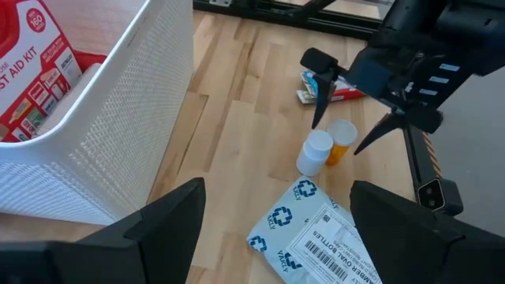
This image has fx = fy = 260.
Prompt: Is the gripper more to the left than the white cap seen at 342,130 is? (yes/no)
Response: yes

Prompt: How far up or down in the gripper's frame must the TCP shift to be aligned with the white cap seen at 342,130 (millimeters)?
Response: In the gripper's frame, the vertical correction needed to align with the white cap seen at 342,130 is 58 millimeters down.

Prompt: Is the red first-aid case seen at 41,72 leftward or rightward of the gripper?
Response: For the red first-aid case seen at 41,72, it's left.

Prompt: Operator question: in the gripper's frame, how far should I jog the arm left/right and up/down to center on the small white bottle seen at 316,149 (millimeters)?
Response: The sideways and vertical offset from the gripper's axis to the small white bottle seen at 316,149 is 77 millimeters right and 75 millimeters down.

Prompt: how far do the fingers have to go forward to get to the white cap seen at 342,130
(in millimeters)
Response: Around 279 millimeters to go.

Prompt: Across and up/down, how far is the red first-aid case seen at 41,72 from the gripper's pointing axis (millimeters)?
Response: To line the gripper up with the red first-aid case seen at 41,72 in its own frame, it should move 320 millimeters left and 29 millimeters up.

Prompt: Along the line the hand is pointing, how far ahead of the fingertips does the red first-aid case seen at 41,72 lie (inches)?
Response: Still 11.1 inches.

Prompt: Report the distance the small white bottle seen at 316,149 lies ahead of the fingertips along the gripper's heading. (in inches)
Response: 9.6 inches.

